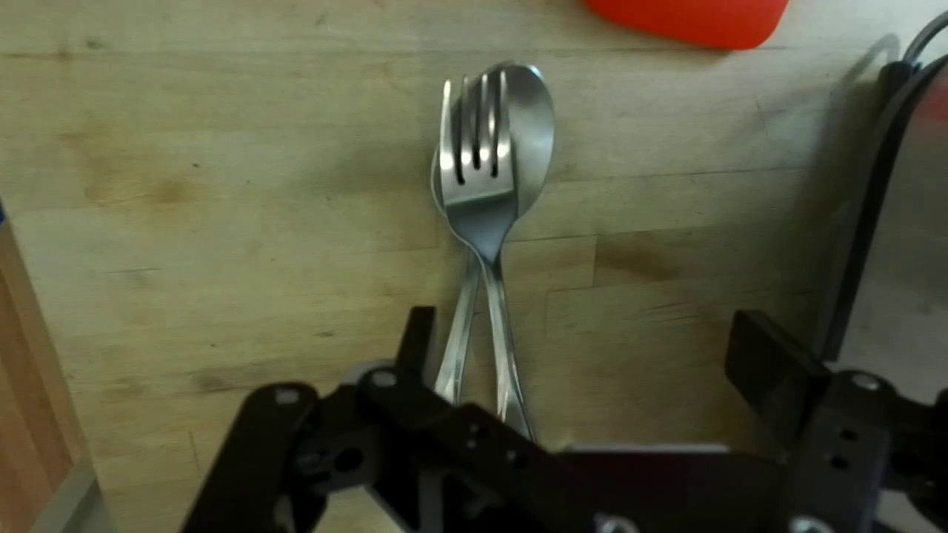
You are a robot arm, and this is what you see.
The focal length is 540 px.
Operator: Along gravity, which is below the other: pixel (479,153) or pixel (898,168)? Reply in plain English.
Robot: It's pixel (479,153).
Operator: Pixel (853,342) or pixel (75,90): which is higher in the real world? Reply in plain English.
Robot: Pixel (853,342) is higher.
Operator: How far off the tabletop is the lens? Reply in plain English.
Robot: It's 19.4 centimeters up.
